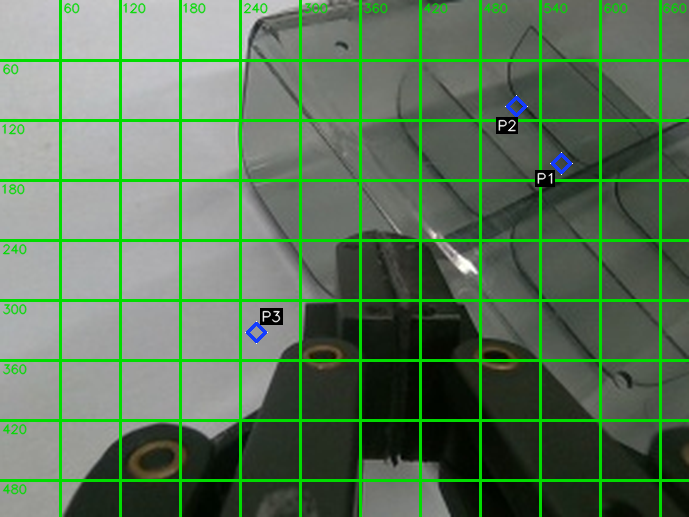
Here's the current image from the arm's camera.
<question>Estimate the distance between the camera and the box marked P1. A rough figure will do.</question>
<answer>Around 199 mm</answer>
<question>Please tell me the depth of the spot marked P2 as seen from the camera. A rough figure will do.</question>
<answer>Around 209 mm</answer>
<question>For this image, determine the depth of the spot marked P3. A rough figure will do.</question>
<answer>Around 133 mm</answer>
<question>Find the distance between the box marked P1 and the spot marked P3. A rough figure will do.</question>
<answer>Around 136 mm</answer>
